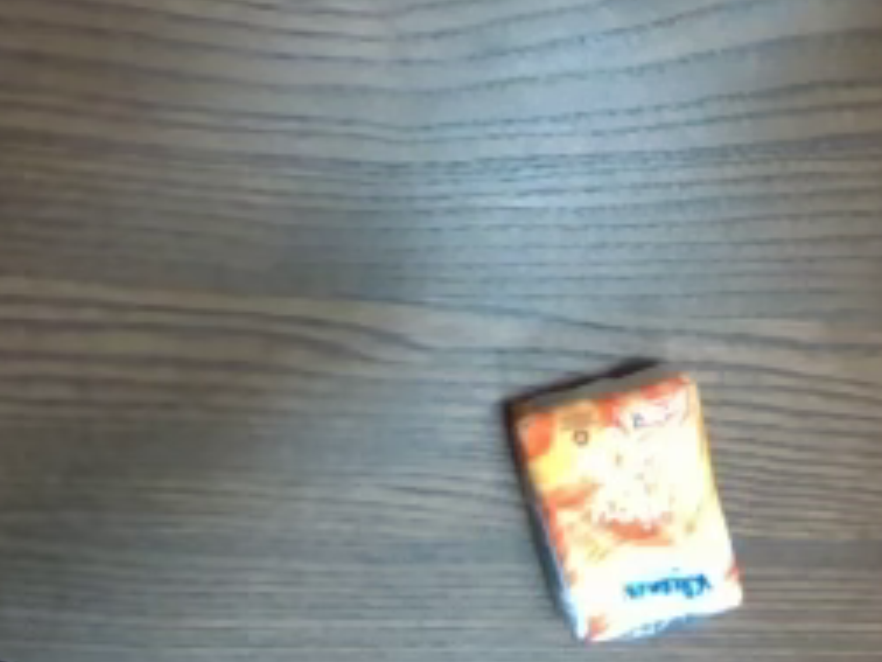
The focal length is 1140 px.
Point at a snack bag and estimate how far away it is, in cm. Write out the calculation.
Position in the image: (610, 436)
Endpoints: (598, 382), (656, 631)
Size in pixels = √((656 - 598)² + (631 - 382)²) = 256 px
Actual size ≈ 7.8 cm
Distance from the camera = focal length · actual size / size in pixels = 1140 · 7.8 / 256 = 34.7 cm
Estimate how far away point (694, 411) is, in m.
0.330
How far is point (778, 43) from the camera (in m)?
0.351
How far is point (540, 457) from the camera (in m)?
0.325
